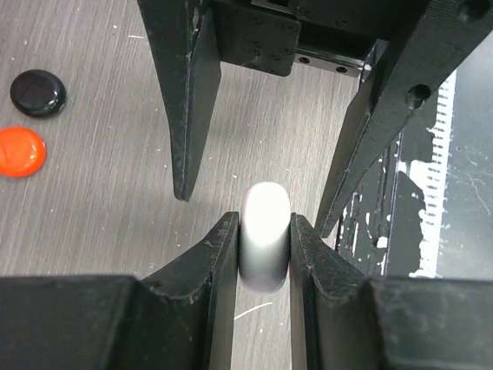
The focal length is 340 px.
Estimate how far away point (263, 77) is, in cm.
39.6
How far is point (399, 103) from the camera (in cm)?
12.3
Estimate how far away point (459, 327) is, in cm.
3.2
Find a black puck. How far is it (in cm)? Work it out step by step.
Position in the image: (38, 92)
Endpoints: (38, 69), (38, 117)
Size in the image = 117 - 69 = 48 px
Real size ~ 4.8 cm
Depth = focal length * real size / size in the image = 340 * 4.8 / 48 = 34.0 cm
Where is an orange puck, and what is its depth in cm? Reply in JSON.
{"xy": [16, 151], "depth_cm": 32.2}
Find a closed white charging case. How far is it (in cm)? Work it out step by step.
Position in the image: (264, 236)
Endpoints: (262, 292), (267, 181)
Size in the image = sqrt((267 - 262)**2 + (292 - 181)**2) = 111 px
Real size ~ 4.4 cm
Depth = focal length * real size / size in the image = 340 * 4.4 / 111 = 13.5 cm
